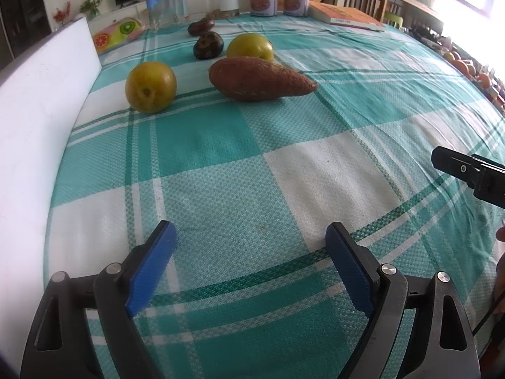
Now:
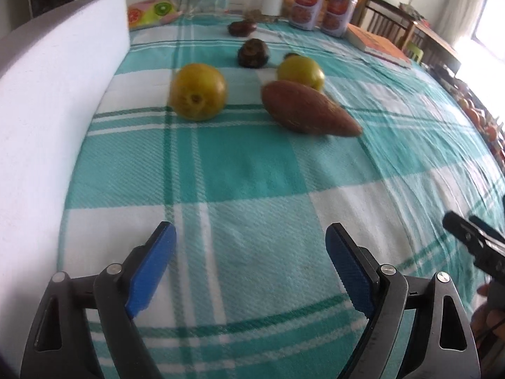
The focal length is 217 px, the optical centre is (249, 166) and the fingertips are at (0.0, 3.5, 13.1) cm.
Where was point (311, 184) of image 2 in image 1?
[265, 146]
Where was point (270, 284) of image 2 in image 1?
[223, 248]
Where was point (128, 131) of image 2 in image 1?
[98, 135]
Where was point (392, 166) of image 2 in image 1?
[363, 117]
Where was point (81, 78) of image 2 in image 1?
[56, 99]
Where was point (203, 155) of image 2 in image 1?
[159, 139]
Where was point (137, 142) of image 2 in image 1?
[105, 141]
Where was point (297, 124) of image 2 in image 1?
[244, 93]
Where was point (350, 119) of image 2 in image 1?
[299, 76]
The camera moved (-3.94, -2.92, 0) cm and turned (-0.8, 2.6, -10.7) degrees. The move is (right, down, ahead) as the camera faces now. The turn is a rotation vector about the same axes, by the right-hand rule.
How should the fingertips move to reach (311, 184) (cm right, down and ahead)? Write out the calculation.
In image 1: (265, 146)
Lens distortion: small
Corrected for the turn = (265, 146) rotated by (0.8, -2.6, 10.7) degrees = (259, 145)
Parallax in x = 259 - 311 = -52 px
Pixels from centre = 259 - 249 = 10 px
Depth = (focal length * move right - pixels from centre * move ahead) / parallax = (217 * (-3.94) - 10 * 0) / (-52) = (-854.98 - 0) / (-52) = -854.98 / (-52) = 16.4 cm
Right of the camera = (x - centre x) * depth / focal length = (311 - 249) * 16.4 / 217 = 4.7 cm
Down from the camera = (y - centre y) * depth / focal length = (184 - 166) * 16.4 / 217 = 1.4 cm
Offset = (right, down, depth) - fingertips = (4.7, 1.4, 16.4) - (0.0, 3.5, 13.1) = (4.7, -2.1, 3.3) cm
Would the fingertips close on that exact spot? no
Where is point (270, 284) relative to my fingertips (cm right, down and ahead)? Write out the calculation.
In image 1: (223, 248)
Lens distortion: noticeable, but triangulation still works here
Corrected for the turn = (223, 248) rotated by (0.8, -2.6, 10.7) degrees = (199, 238)
Parallax in x = 199 - 270 = -71 px
Pixels from centre = 199 - 249 = -50 px
Depth = (focal length * move right - pixels from centre * move ahead) / parallax = (217 * (-3.94) - (-50) * 0) / (-71) = (-854.98 - 0) / (-71) = -854.98 / (-71) = 12.0 cm
Right of the camera ~ 1.3 cm
Down from the camera ~ 7.3 cm
Offset = (right, down, depth) - fingertips = (1.3, 7.3, 12.0) - (0.0, 3.5, 13.1) = (1.3, 3.8, -1.1) cm
Would the fingertips close on that exact spot? no
